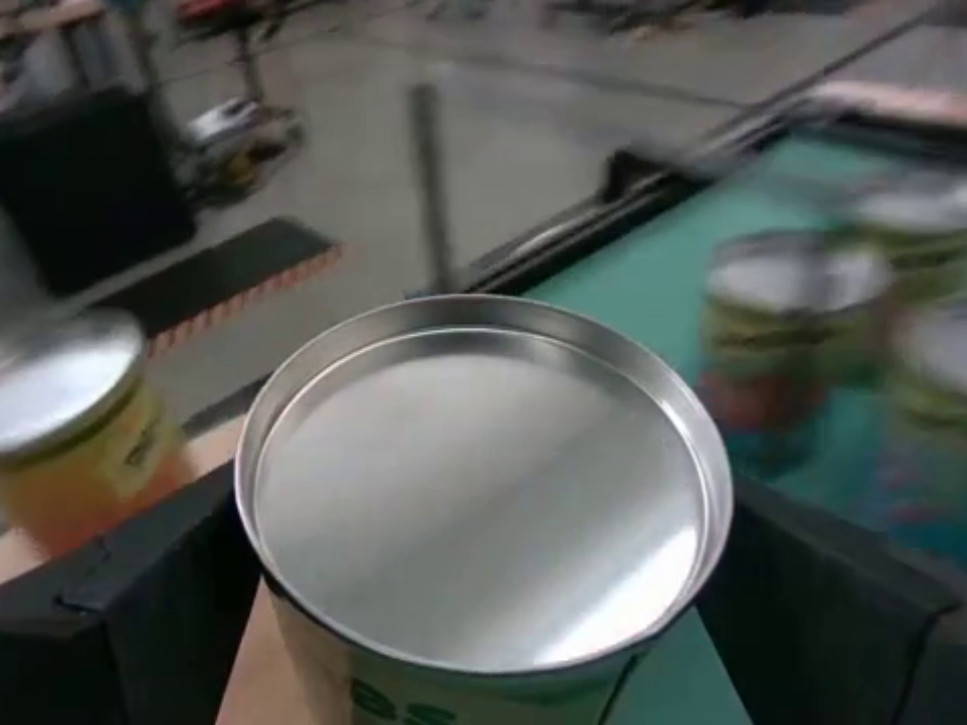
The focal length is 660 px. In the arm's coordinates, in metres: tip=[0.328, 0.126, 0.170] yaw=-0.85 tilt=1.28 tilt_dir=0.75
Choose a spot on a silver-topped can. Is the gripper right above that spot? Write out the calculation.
Silver-topped can: pixel (931, 218)
Where the gripper would land: (471, 482)
Error right in the image ≈ 0.222 m
Error up in the image ≈ 0.201 m
Image right, in the arm's axes = (cos(yaw), sin(yaw)) = (cos(-0.85), sin(-0.85)) = (0.660, -0.751)
Image up, in the arm's axes = (-sin(yaw), cos(yaw)) = (0.751, 0.660)
Move = error right · image right + error up · image up = 0.222 · (0.660, -0.751) + 0.201 · (0.751, 0.660) = (0.297, -0.034) m
Goal = tip + move = (0.328, 0.126) + (0.297, -0.034) = (0.625, 0.092) m
Distance to move = √(0.297² + (-0.034)²) = 0.299 m
Lined up (within 0.02 m)? 0.299 ≥ 0.02, so no
